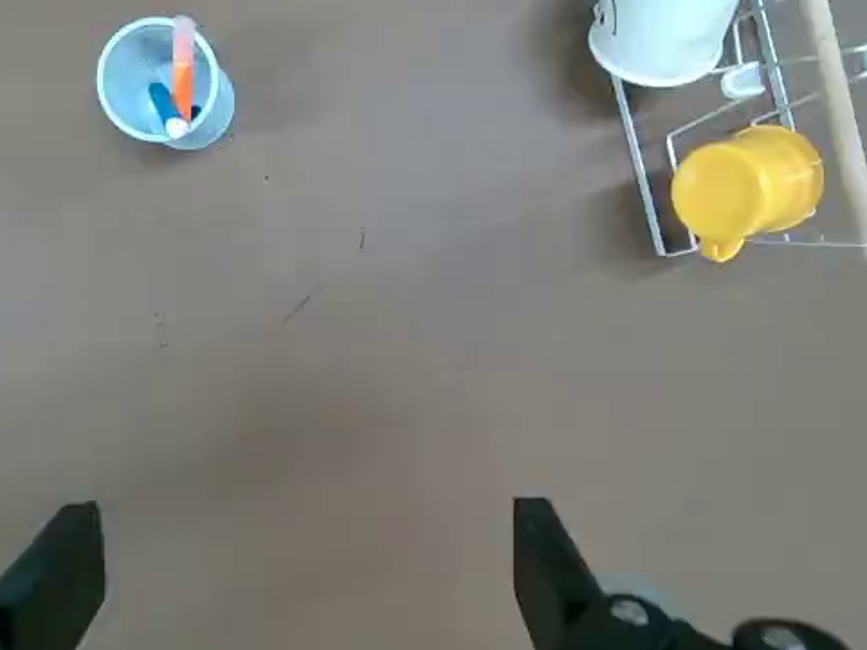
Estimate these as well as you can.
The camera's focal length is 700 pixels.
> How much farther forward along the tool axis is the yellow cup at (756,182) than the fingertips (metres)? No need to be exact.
0.29 metres
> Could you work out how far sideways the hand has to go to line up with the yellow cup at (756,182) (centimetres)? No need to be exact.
right 26 centimetres
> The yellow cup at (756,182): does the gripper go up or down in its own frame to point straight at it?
up
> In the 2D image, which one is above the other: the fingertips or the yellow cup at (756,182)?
the yellow cup at (756,182)
